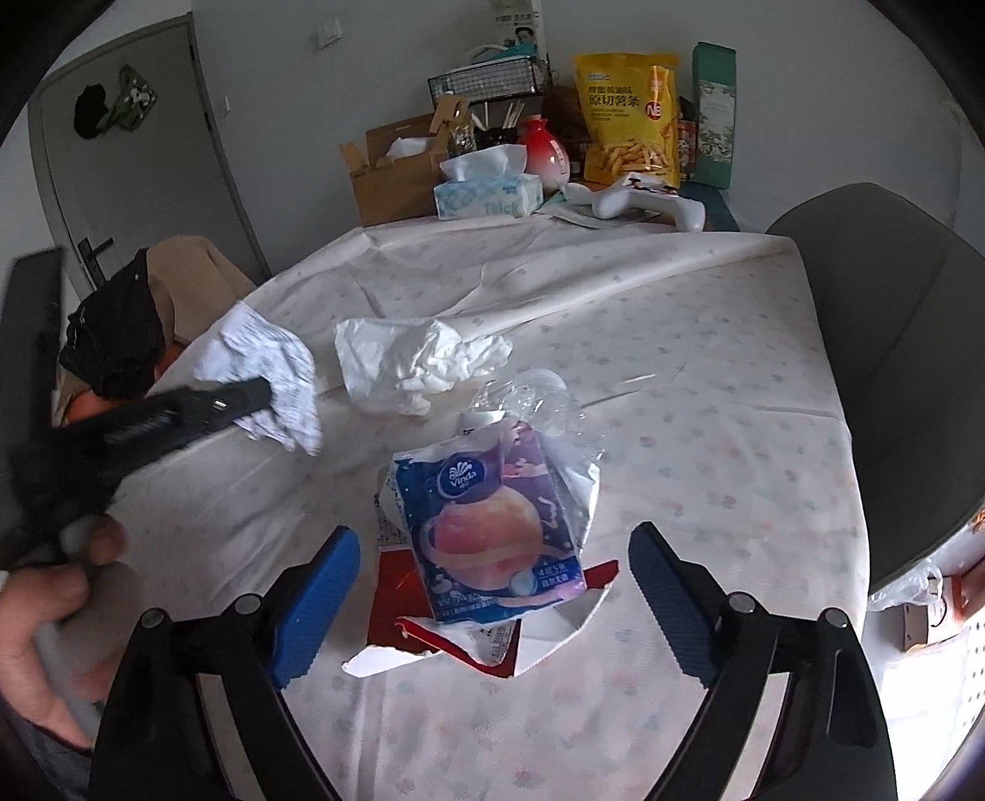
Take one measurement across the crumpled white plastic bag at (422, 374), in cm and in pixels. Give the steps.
Physical size ≈ 6.0 cm
Edge pixels: (422, 416), (423, 318)
Size in pixels = √((423 - 422)² + (416 - 318)²) = 98 px
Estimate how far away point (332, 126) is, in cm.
87.6
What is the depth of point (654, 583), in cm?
8.8
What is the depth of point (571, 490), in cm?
14.9
